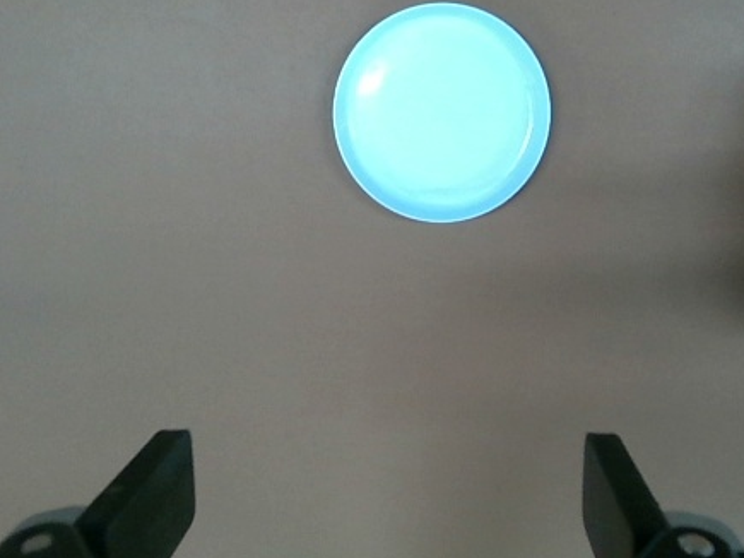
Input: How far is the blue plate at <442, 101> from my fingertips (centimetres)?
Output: 44.5
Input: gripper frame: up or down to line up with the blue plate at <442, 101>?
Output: up
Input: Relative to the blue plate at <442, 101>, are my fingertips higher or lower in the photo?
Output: lower
